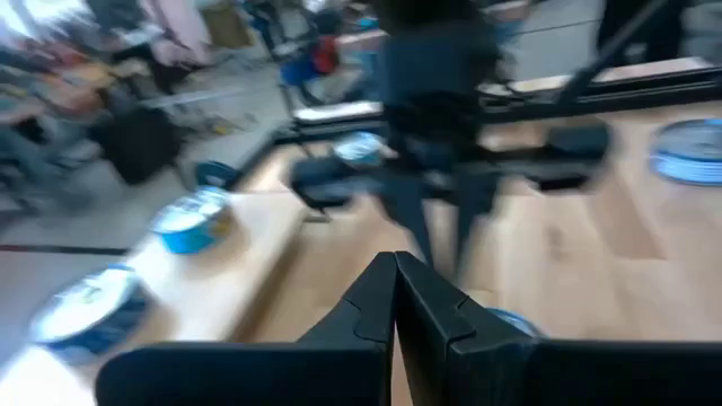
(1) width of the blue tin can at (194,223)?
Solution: 7.7 centimetres
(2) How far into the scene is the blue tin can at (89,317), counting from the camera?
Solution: 29.9 centimetres
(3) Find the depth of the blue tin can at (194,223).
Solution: 38.7 centimetres
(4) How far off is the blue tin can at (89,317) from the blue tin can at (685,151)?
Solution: 57.8 centimetres
